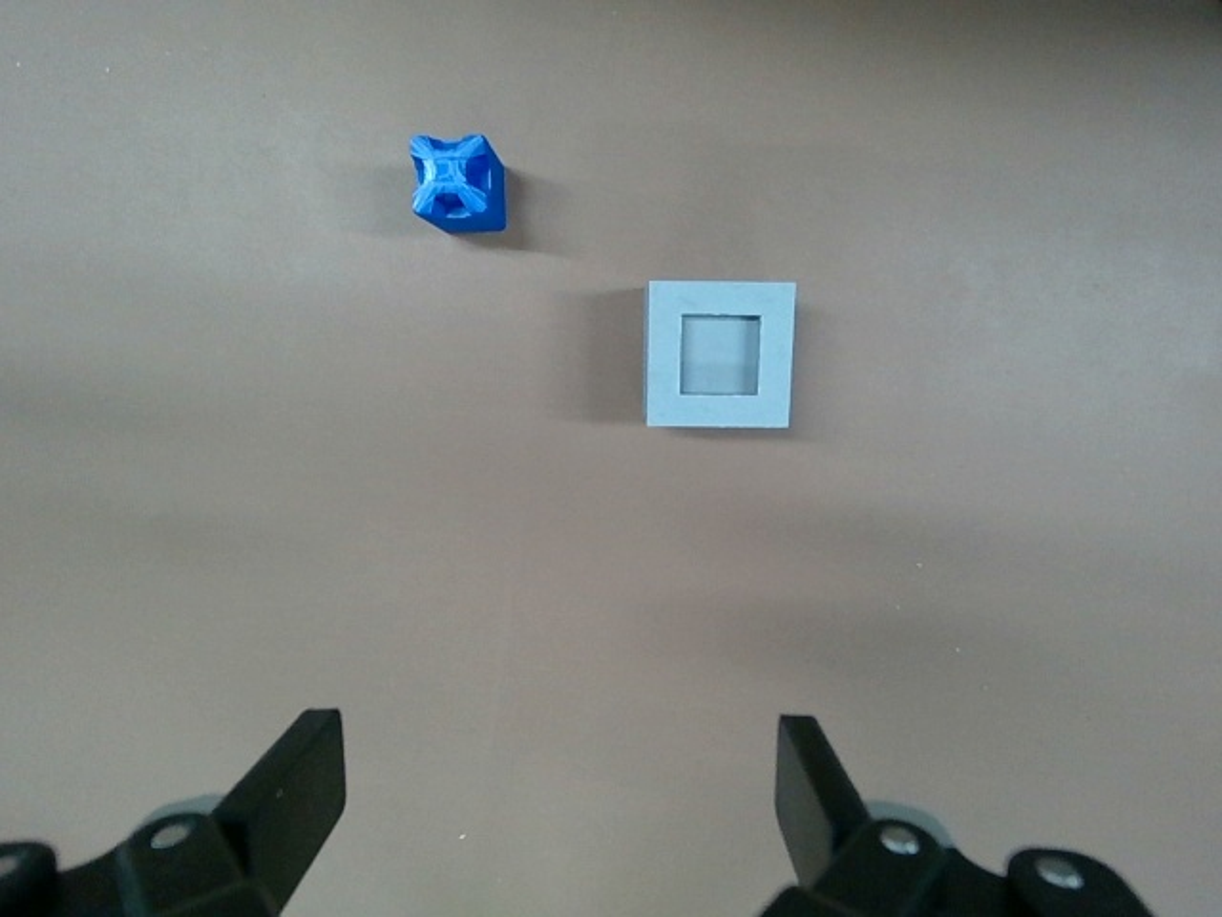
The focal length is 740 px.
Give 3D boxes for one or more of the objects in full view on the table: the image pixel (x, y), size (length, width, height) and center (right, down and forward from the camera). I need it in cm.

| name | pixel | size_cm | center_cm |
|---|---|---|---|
| blue plastic cube | [461, 188] | [5.0, 5.0, 8.6] | [-9.2, -16.9, 46.7] |

